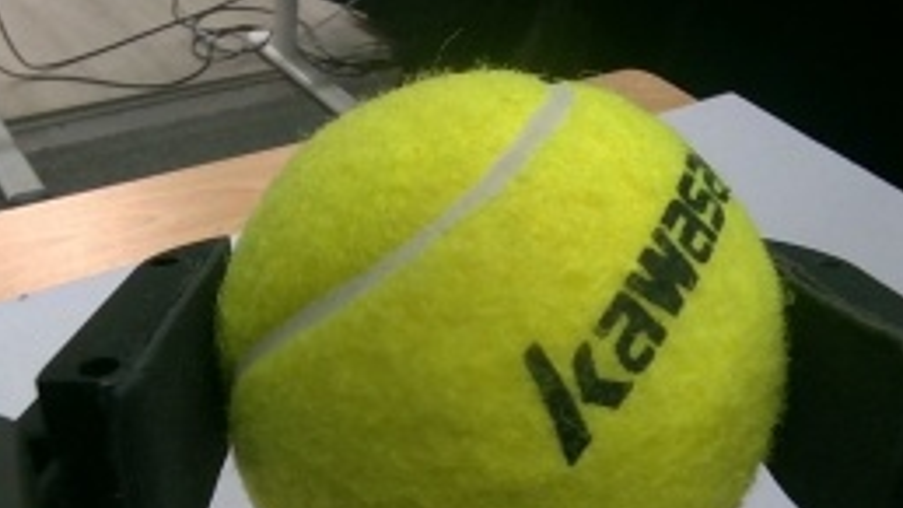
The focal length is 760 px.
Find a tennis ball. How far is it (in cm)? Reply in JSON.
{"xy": [502, 313], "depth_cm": 7.4}
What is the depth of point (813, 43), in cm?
122.4
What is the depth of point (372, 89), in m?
2.087
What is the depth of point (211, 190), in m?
0.483
